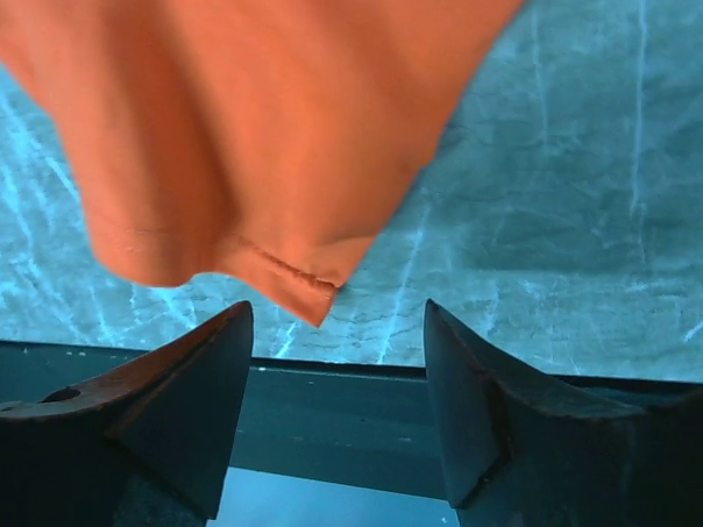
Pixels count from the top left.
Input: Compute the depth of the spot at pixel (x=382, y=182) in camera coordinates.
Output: about 145 millimeters
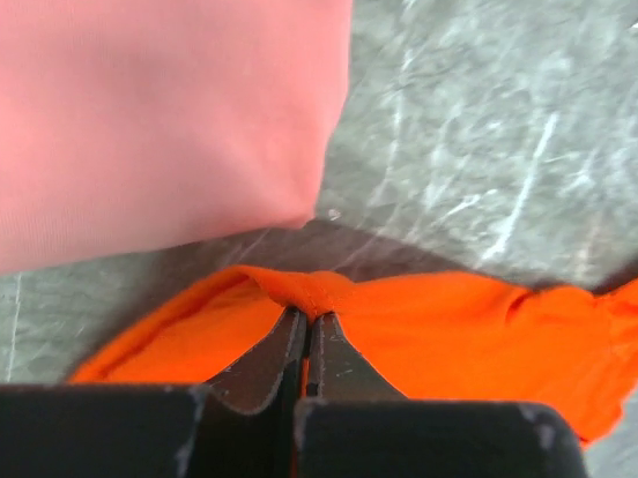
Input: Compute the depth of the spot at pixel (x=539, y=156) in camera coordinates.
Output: about 310 millimeters
